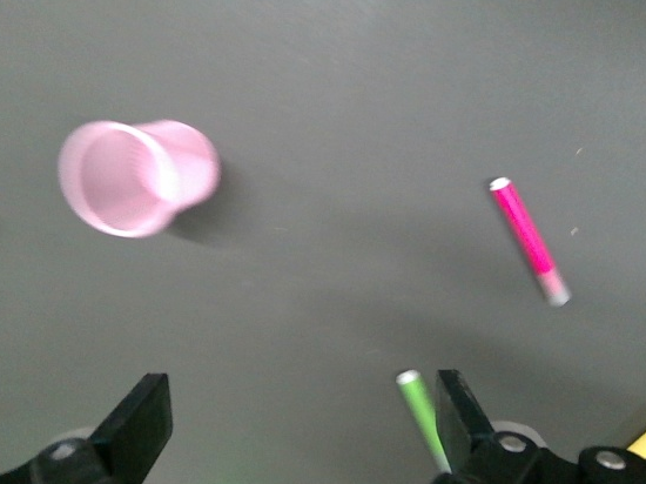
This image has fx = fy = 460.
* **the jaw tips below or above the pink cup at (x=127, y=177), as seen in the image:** below
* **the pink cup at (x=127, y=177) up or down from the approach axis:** up
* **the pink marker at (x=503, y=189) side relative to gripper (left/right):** right
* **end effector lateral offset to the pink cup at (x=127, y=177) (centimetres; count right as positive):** -18
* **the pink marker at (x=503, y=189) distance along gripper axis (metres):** 0.24
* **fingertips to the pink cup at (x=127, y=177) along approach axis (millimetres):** 264
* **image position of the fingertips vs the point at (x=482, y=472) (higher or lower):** higher
